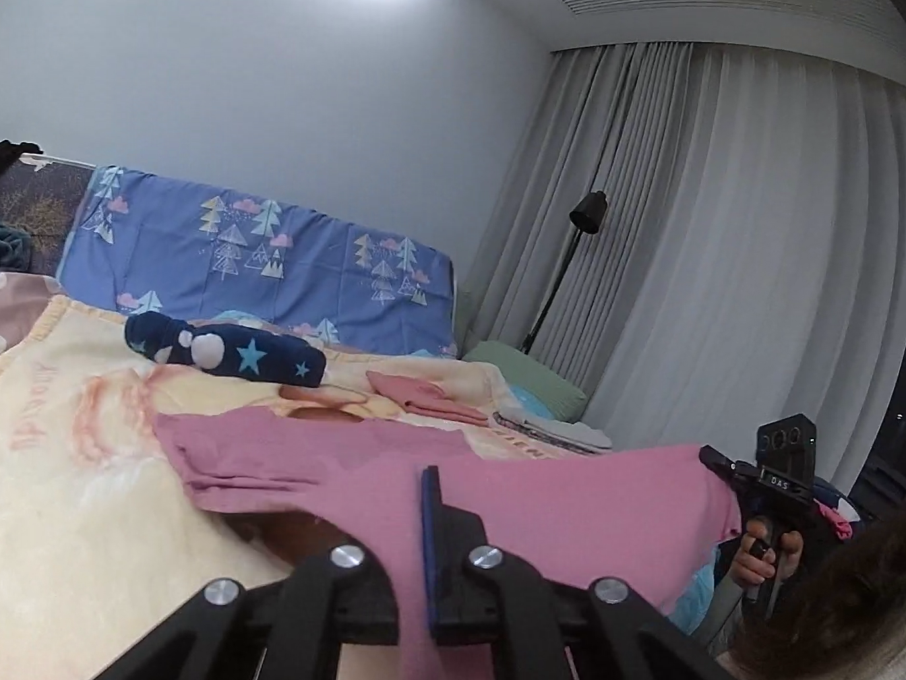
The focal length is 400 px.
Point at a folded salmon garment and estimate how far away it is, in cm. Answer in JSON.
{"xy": [432, 399], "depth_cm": 79.2}
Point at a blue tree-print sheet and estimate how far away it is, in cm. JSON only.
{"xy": [254, 257], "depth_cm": 122.9}
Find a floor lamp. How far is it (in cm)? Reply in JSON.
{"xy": [589, 213], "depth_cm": 130.1}
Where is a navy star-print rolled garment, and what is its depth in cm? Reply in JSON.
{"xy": [227, 349], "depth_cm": 63.1}
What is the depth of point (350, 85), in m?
1.329
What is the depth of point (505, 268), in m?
1.865
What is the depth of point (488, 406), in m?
1.129
